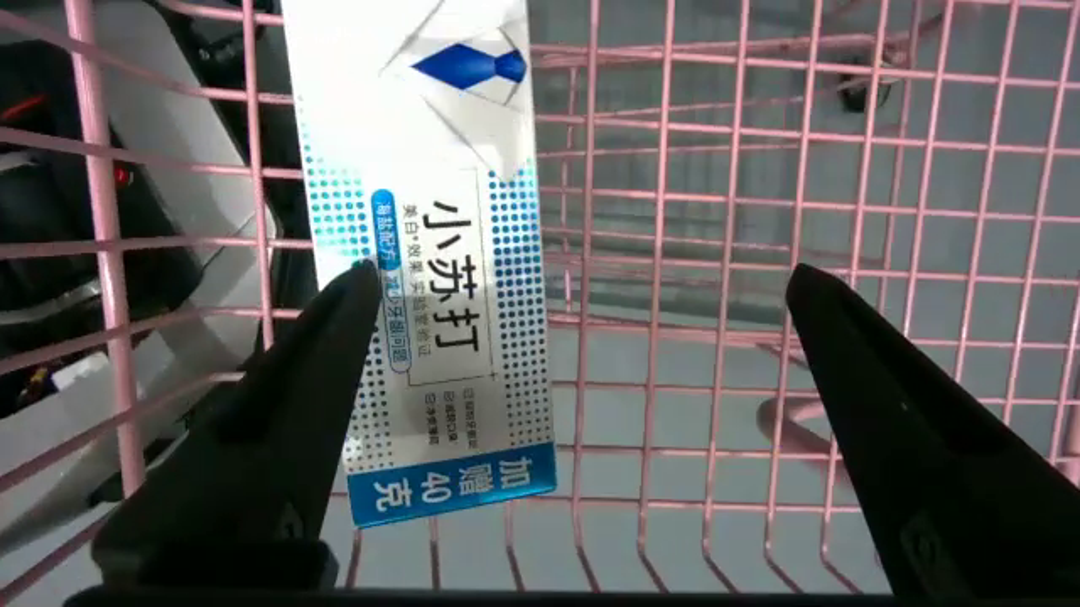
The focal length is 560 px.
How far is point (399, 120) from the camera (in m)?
0.15
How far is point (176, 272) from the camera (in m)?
0.57
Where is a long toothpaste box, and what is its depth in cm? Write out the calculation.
Pixel: (410, 68)
Edge pixels: (318, 264), (540, 236)
Span in pixels = √((540 − 318)² + (264 − 236)²) = 224 px
Physical span ≈ 6.3 cm
Depth = focal length × physical span / span in pixels = 560 × 6.3 / 224 = 15.8 cm
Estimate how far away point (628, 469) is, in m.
0.85
